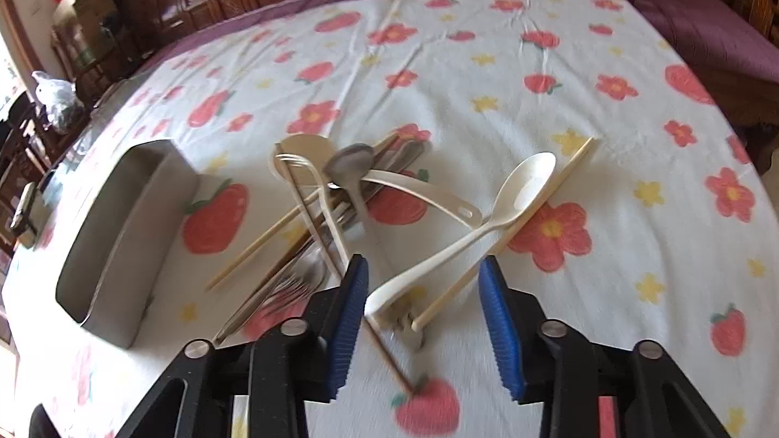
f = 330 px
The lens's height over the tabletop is 18.2cm.
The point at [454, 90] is 0.0cm above the tabletop.
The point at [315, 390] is 10.9cm above the tabletop.
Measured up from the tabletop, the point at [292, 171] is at 2.3cm.
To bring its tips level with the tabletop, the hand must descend 6.1cm.
